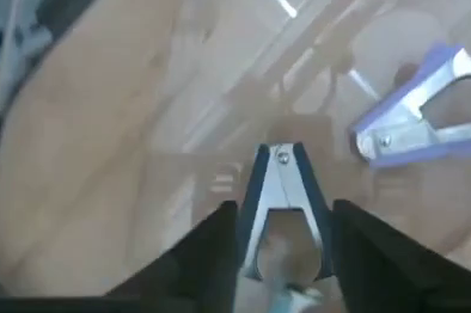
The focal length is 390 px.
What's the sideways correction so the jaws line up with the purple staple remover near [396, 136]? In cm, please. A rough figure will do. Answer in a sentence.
I need to move sideways to line up with the purple staple remover near [396, 136], and the move is 5 centimetres right.
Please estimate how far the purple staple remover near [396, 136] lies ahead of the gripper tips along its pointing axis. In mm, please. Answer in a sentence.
The approach depth from the fingertips to the purple staple remover near [396, 136] is about 48 millimetres.
